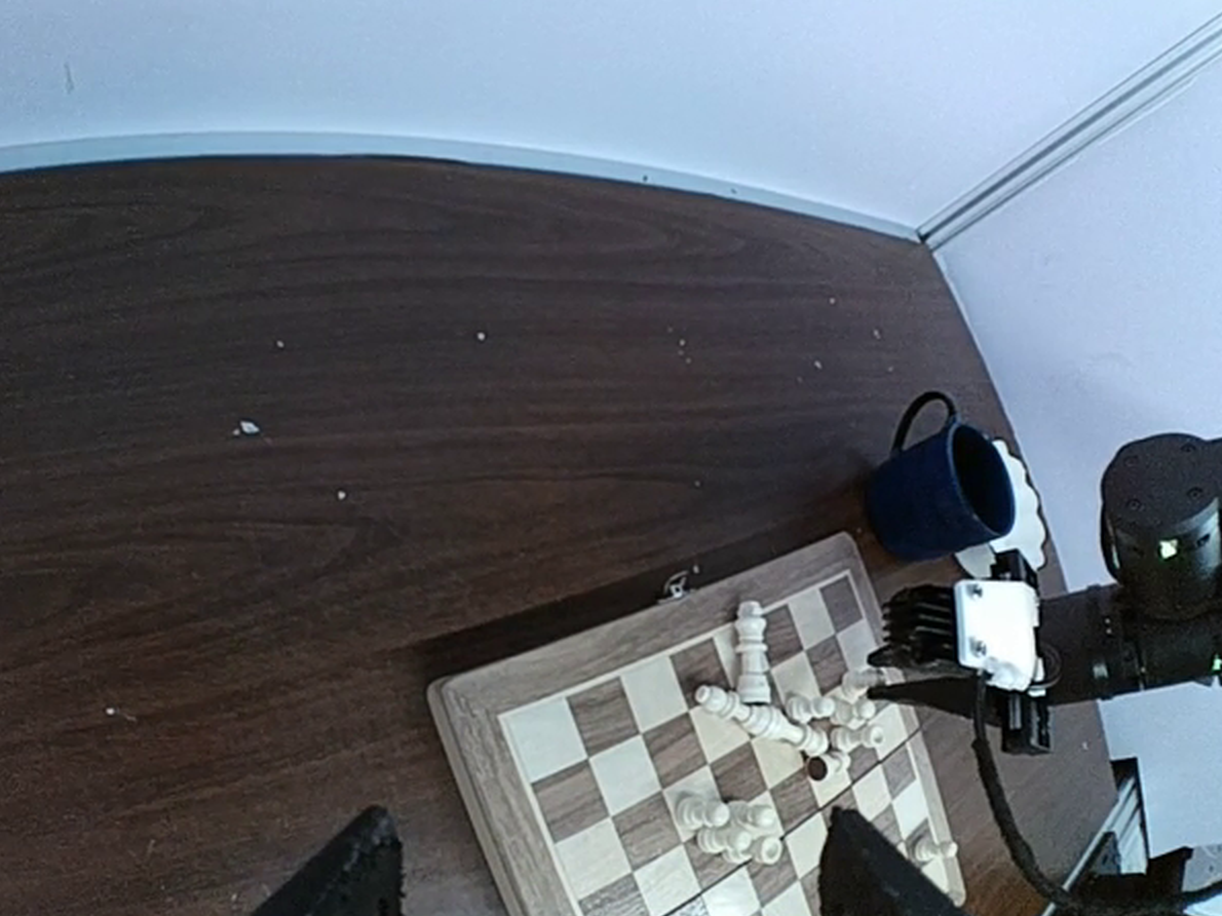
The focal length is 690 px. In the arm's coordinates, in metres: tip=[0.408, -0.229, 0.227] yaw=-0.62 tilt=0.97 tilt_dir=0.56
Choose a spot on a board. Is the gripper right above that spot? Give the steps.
Board: pixel (576, 738)
Going straight down, the gripper lands at: (365, 802)
Error right in the image ≈ 0.088 m
Error up in the image ≈ 0.035 m
Image right, in the arm's axes = (cos(yaw), sin(yaw)) = (cos(-0.62), sin(-0.62)) = (0.814, -0.581)
Image up, in the arm's axes = (-sin(yaw), cos(yaw)) = (0.581, 0.814)
Move = error right * image right + error up * image up = 0.088 * (0.814, -0.581) + 0.035 * (0.581, 0.814) = (0.092, -0.023) m
New position = tip + move = (0.408, -0.229) + (0.092, -0.023) = (0.500, -0.252) m
Length of the move = sqrt(0.092^2 + (-0.023)^2) = 0.095 m
Lined up (within 0.02 m)? 0.095 >= 0.02, so no
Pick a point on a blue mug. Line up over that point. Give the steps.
Blue mug: pixel (941, 500)
Going straight down, the gripper lands at: (365, 802)
Error right in the image ≈ 0.336 m
Error up in the image ≈ 0.188 m
Image right, in the arm's axes = (cos(yaw), sin(yaw)) = (cos(-0.62), sin(-0.62)) = (0.814, -0.581)
Image up, in the arm's axes = (-sin(yaw), cos(yaw)) = (0.581, 0.814)
Move = error right * image right + error up * image up = 0.336 * (0.814, -0.581) + 0.188 * (0.581, 0.814) = (0.383, -0.042) m
New position = tip + move = (0.408, -0.229) + (0.383, -0.042) = (0.791, -0.271) m
Length of the move = sqrt(0.383^2 + (-0.042)^2) = 0.385 m
Lined up to begin with (within 0.02 m)? 0.385 >= 0.02, so no
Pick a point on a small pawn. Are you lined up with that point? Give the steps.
Small pawn: pixel (695, 810)
Going straight down, the gripper lands at: (365, 802)
Error right in the image ≈ 0.153 m
Error up in the image ≈ 0.001 m
Image right, in the arm's axes = (cos(yaw), sin(yaw)) = (cos(-0.62), sin(-0.62)) = (0.814, -0.581)
Image up, in the arm's axes = (-sin(yaw), cos(yaw)) = (0.581, 0.814)
Move = error right * image right + error up * image up = 0.153 * (0.814, -0.581) + 0.001 * (0.581, 0.814) = (0.125, -0.088) m
New position = tip + move = (0.408, -0.229) + (0.125, -0.088) = (0.533, -0.317) m
Length of the move = sqrt(0.125^2 + (-0.088)^2) = 0.153 m
Lined up (within 0.02 m)? 0.153 >= 0.02, so no
